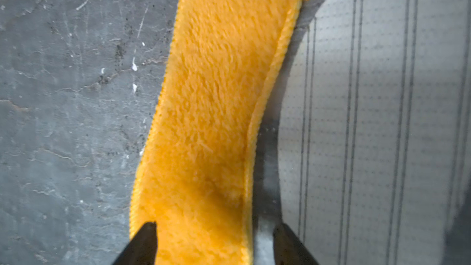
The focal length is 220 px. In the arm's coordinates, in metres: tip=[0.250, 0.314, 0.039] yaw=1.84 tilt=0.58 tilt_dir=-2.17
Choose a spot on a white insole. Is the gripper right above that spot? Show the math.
White insole: at (385, 110)
Spot straight below the gripper: (233, 213)
Gap right in the image ~ 0.064 m
Gap up in the image ~ 0.050 m
Image right, in the arm's axes = (cos(yaw), sin(yaw)) = (cos(1.84), sin(1.84)) = (-0.266, 0.964)
Image up, in the arm's axes = (-sin(yaw), cos(yaw)) = (-0.964, -0.266)
Move = gap right * image right + gap up * image up = 0.064 * (-0.266, 0.964) + 0.050 * (-0.964, -0.266) = (-0.065, 0.048) m
Goal = tip + move = (0.250, 0.314) + (-0.065, 0.048) = (0.185, 0.362) m
Distance to move = sqrt((-0.065)**2 + 0.048**2) = 0.081 m
Lined up (within 0.02 m)? 0.081 >= 0.02, so no
